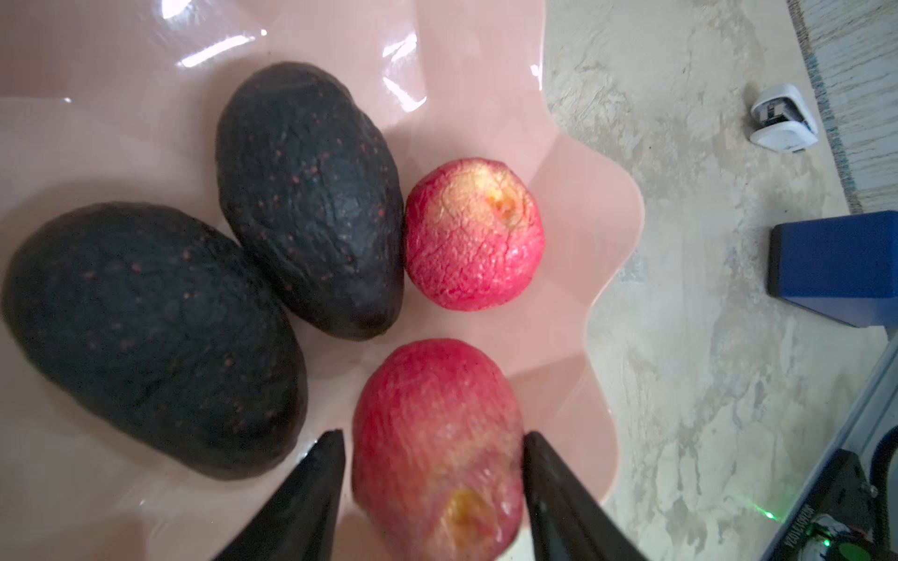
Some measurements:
If a line-scan sensor read this frame column by column starting from the right edge, which would it capture first, the dark oval avocado @ [310, 197] or the small red apple @ [475, 242]?
[1] the dark oval avocado
[2] the small red apple
Answer:
[2]
If you kept only the pixel columns with index above width / 2, would the part of the wide shiny pink bowl @ [119, 75] still be visible?
[1] no
[2] yes
Answer:
[1]
Moving sideways, through which edge could the wide shiny pink bowl @ [119, 75] leave the frame only after the longer trip: left or right?
[1] right
[2] left
Answer:
[1]
Wiping the photo from its left edge toward its right edge, which gets reached sooner, the small red apple @ [475, 242] or the dark oval avocado @ [310, 197]?
[1] the small red apple
[2] the dark oval avocado
Answer:
[2]
